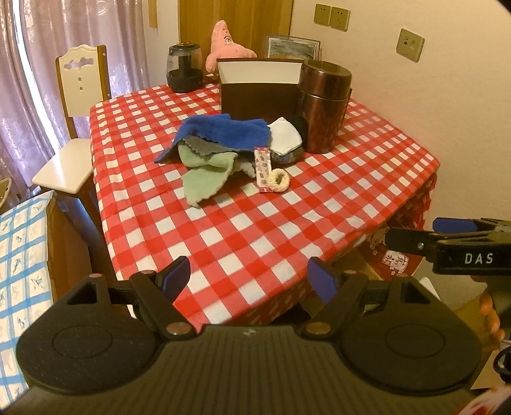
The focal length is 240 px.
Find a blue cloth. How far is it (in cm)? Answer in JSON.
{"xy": [235, 134], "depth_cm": 45.8}
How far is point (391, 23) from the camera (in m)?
0.497
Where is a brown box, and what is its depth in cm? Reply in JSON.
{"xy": [256, 88], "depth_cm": 51.5}
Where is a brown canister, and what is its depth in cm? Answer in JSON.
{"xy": [325, 82], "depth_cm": 40.1}
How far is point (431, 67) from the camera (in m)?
0.465
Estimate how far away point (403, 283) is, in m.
0.077
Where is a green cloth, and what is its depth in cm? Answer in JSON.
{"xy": [208, 173], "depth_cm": 41.2}
